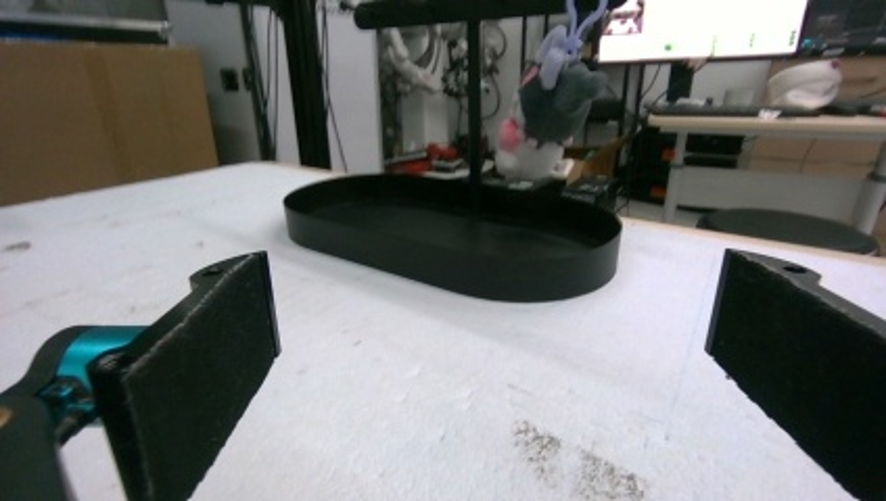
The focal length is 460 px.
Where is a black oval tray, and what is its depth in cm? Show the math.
Location: (502, 245)
Opposite edges: (285, 212), (616, 261)
Size in the image = √((616 - 285)² + (261 - 212)²) = 335 px
Actual size ≈ 25.5 cm
Distance from the camera = focal length · actual size / size in the image = 460 · 25.5 / 335 = 35.0 cm
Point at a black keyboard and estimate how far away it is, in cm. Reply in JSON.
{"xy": [669, 109], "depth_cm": 132.2}
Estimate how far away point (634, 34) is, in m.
1.515
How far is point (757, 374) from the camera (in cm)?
8.4
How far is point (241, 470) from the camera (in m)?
0.165
